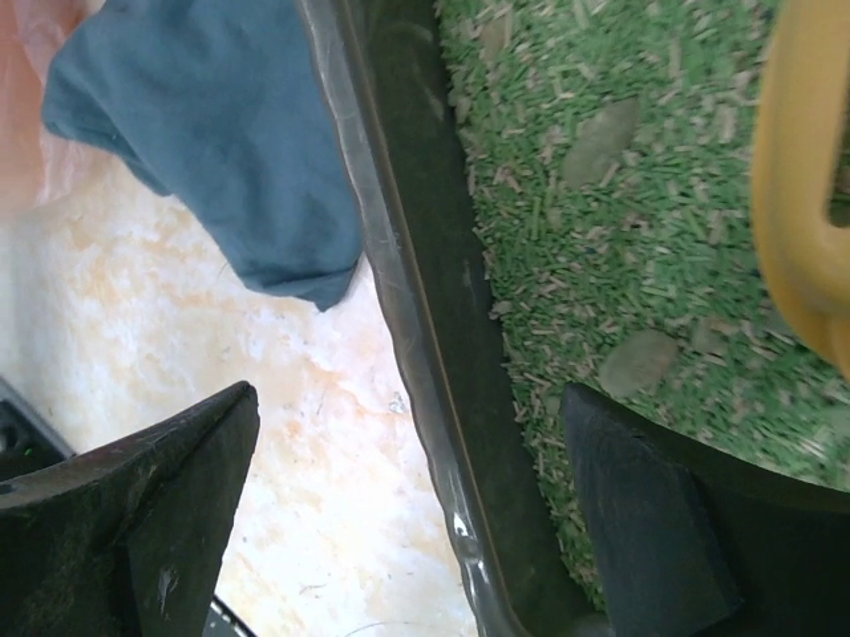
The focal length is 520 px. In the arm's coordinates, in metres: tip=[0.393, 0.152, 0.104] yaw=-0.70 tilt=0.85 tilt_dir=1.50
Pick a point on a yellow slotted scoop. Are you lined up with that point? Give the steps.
Yellow slotted scoop: at (804, 251)
Where the gripper would land if lowered straight down: (411, 393)
Offset right in the picture ≈ 0.087 m
Offset up in the picture ≈ 0.044 m
Picture right, in the arm's axes = (cos(yaw), sin(yaw)) = (cos(-0.70), sin(-0.70)) = (0.765, -0.644)
Picture up, in the arm's axes = (-sin(yaw), cos(yaw)) = (0.644, 0.765)
Move = offset right × picture right + offset up × picture up = 0.087 × (0.765, -0.644) + 0.044 × (0.644, 0.765) = (0.095, -0.022) m
New position = tip + move = (0.393, 0.152) + (0.095, -0.022) = (0.488, 0.130) m
Length of the move = √(0.095² + (-0.022)²) = 0.098 m
Lined up (within 0.02 m)? 0.098 ≥ 0.02, so no
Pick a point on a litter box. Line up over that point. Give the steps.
Litter box: at (361, 56)
Where the gripper would land if lowered straight down: (411, 393)
Offset right in the picture ≈ -0.002 m
Offset up in the picture ≈ 0.085 m
Picture right, in the arm's axes = (cos(yaw), sin(yaw)) = (cos(-0.70), sin(-0.70)) = (0.765, -0.644)
Picture up, in the arm's axes = (-sin(yaw), cos(yaw)) = (0.644, 0.765)
Move = offset right × picture right + offset up × picture up = -0.002 × (0.765, -0.644) + 0.085 × (0.644, 0.765) = (0.053, 0.066) m
New position = tip + move = (0.393, 0.152) + (0.053, 0.066) = (0.446, 0.218) m
Length of the move = √(0.053² + 0.066²) = 0.085 m
Lined up already (within 0.02 m)? 0.085 ≥ 0.02, so no
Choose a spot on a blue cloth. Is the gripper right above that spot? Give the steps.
Blue cloth: at (199, 92)
Where the gripper would land if lowered straight down: (411, 393)
Offset right in the picture ≈ -0.147 m
Offset up in the picture ≈ 0.103 m
Picture right, in the arm's axes = (cos(yaw), sin(yaw)) = (cos(-0.70), sin(-0.70)) = (0.765, -0.644)
Picture up, in the arm's axes = (-sin(yaw), cos(yaw)) = (0.644, 0.765)
Move = offset right × picture right + offset up × picture up = -0.147 × (0.765, -0.644) + 0.103 × (0.644, 0.765) = (-0.046, 0.173) m
New position = tip + move = (0.393, 0.152) + (-0.046, 0.173) = (0.347, 0.325) m
Length of the move = √((-0.046)² + 0.173²) = 0.179 m
Lined up (within 0.02 m)? 0.179 ≥ 0.02, so no
